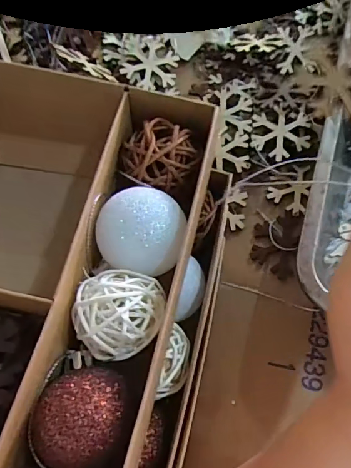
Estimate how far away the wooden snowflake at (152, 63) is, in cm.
41.2
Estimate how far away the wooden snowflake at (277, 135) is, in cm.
37.5
